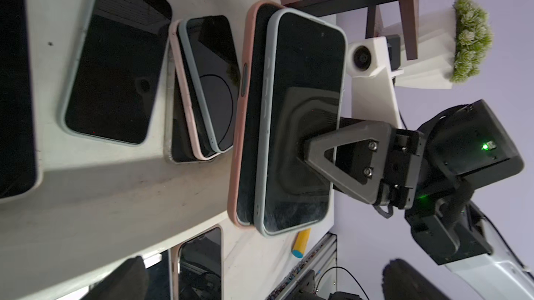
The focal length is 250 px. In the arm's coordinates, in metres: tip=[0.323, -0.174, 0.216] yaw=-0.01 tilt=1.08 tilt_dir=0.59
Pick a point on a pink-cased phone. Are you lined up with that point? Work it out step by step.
Pink-cased phone: pixel (174, 44)
Going straight down, the gripper lands at: (66, 206)
Offset right in the picture ≈ 0.082 m
Offset up in the picture ≈ 0.147 m
Picture right, in the arm's axes = (cos(yaw), sin(yaw)) = (cos(-0.01), sin(-0.01)) = (1.000, -0.010)
Picture up, in the arm's axes = (-sin(yaw), cos(yaw)) = (0.010, 1.000)
Move = offset right × picture right + offset up × picture up = 0.082 × (1.000, -0.010) + 0.147 × (0.010, 1.000) = (0.083, 0.146) m
Target = tip + move = (0.323, -0.174) + (0.083, 0.146) = (0.406, -0.028) m
Distance to move = √(0.083² + 0.146²) = 0.168 m
Lined up (within 0.02 m)? 0.168 ≥ 0.02, so no
